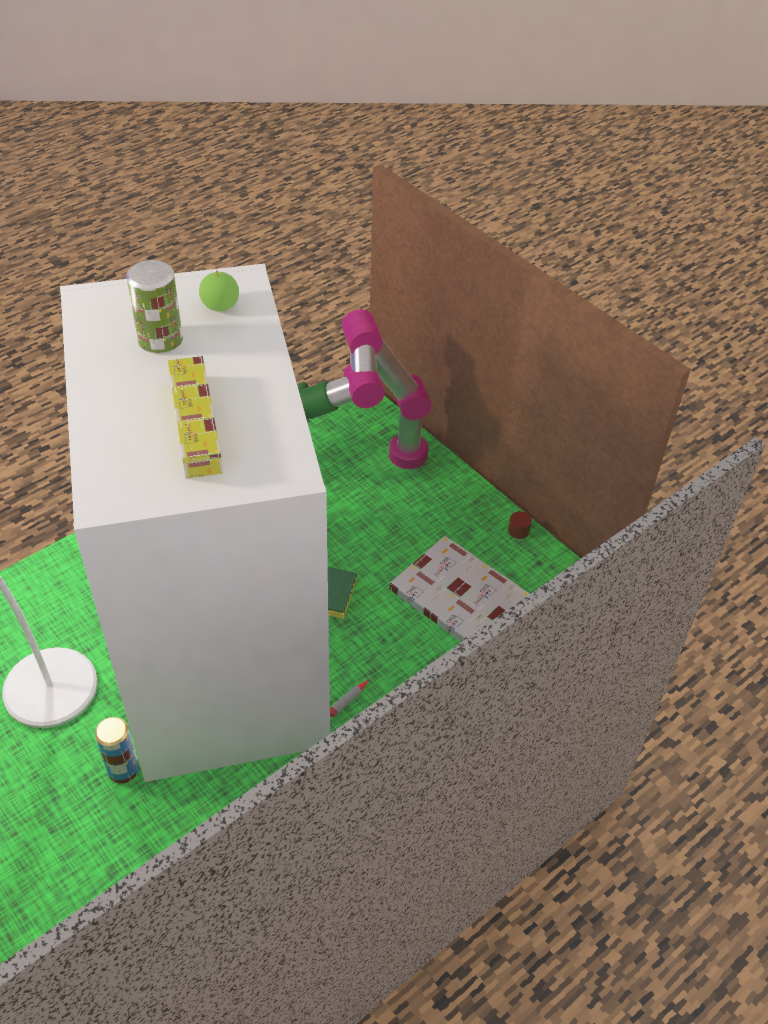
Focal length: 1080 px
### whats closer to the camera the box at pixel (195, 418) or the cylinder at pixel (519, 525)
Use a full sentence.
Of the cylinder at pixel (519, 525) and the box at pixel (195, 418), the one nearer the lens is the box.

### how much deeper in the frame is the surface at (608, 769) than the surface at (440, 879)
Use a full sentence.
From the camera, the surface at (608, 769) is more distant than the surface at (440, 879) by 34 cm.

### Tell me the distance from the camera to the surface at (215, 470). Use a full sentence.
From the viewpoint of this photo, the surface at (215, 470) is 141 cm away.

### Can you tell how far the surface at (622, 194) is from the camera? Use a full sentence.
Measured from the camera, the surface at (622, 194) is 427 cm away.

